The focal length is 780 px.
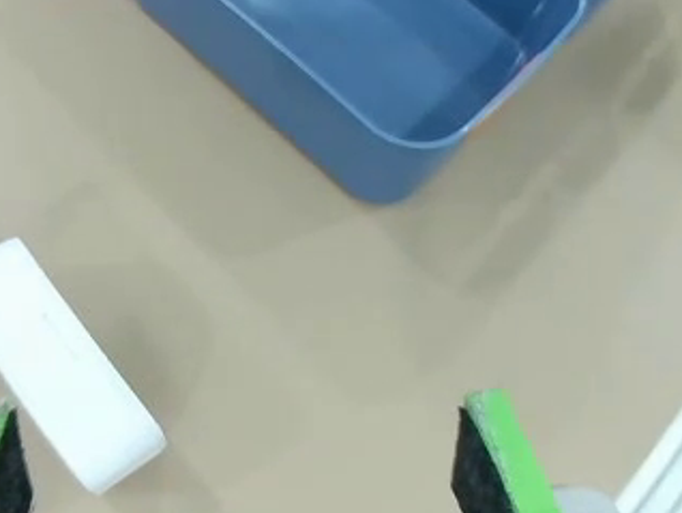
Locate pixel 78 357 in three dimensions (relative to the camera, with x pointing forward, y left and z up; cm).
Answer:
(36.5, 12.8, -5.1)

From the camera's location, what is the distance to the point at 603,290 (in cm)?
51.0

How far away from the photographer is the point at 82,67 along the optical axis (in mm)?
498

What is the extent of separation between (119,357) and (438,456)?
19.7 centimetres

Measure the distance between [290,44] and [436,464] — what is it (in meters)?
0.294

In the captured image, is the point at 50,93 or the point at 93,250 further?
the point at 50,93

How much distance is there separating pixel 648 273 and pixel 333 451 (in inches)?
10.01

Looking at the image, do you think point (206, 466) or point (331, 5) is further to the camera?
point (331, 5)

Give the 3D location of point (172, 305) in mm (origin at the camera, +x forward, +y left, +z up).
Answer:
(454, 99, -30)

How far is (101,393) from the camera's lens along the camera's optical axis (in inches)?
14.23

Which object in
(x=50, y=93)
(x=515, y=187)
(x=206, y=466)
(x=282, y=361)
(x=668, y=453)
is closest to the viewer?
(x=206, y=466)

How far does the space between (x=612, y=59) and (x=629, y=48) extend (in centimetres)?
2.4

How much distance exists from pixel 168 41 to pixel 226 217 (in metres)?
0.139

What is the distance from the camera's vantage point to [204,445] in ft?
1.410

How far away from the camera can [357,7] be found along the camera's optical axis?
545 mm

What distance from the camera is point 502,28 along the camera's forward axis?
55.6cm

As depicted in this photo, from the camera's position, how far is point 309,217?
49.0 cm

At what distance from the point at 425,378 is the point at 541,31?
0.254 meters

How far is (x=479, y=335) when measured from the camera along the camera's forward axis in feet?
1.582

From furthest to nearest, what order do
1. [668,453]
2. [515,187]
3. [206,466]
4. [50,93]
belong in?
[668,453] → [515,187] → [50,93] → [206,466]

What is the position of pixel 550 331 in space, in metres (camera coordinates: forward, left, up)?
(0.492, -0.136, -0.049)

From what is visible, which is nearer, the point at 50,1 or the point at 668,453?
the point at 50,1

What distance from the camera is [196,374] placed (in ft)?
1.452
